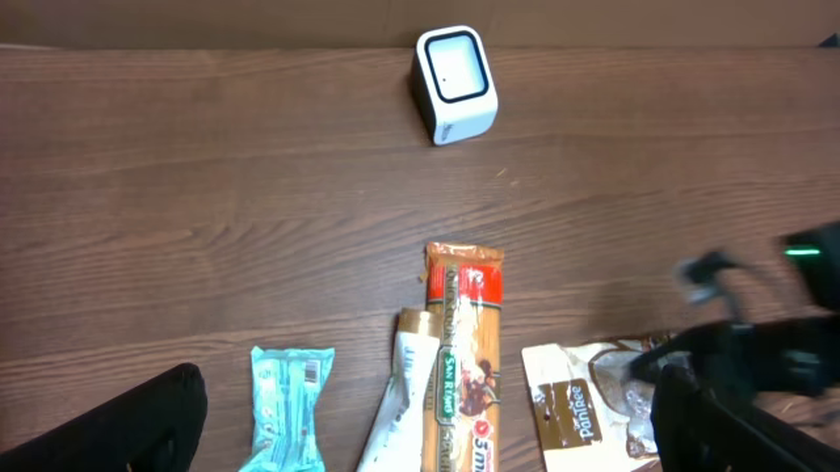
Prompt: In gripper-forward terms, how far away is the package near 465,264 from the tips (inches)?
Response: 14.6 in in the pointing direction.

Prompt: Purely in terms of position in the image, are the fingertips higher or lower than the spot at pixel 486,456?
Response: In the image, the fingertips appear higher than the spot at pixel 486,456.

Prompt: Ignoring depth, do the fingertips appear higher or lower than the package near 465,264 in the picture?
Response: The fingertips are lower in the picture.

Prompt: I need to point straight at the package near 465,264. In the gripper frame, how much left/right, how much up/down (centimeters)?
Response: Move 5.1 cm right and 17.9 cm down.

